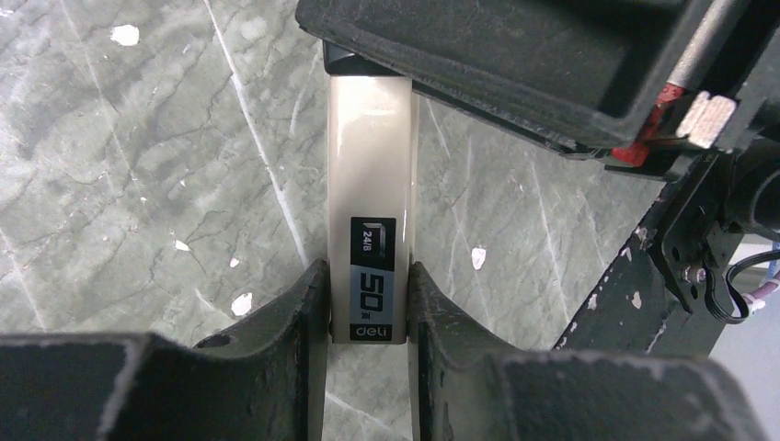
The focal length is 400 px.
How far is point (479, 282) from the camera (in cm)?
18.9
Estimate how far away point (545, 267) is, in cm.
20.9
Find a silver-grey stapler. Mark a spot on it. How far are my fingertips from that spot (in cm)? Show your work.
Where the fingertips would meet: pixel (372, 269), depth ≈ 14.9 cm
Silver-grey stapler: pixel (372, 165), depth ≈ 11.5 cm
Ahead = object depth - fingertip depth = 11.5 - 14.9 = -3.4 cm
Right of the fingertips ≈ 0.1 cm
Down from the fingertips ≈ -3.4 cm
Distance = √(ahead² + right² + down²) = √((-3.4)² + 0.1² + (-3.4)²) = 4.8 cm
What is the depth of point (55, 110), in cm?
11.6
